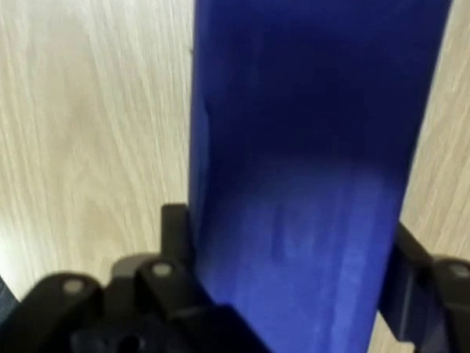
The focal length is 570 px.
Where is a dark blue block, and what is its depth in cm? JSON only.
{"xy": [320, 90], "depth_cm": 12.3}
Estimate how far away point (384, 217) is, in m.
0.135
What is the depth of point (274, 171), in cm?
13.2
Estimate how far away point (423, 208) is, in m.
0.405
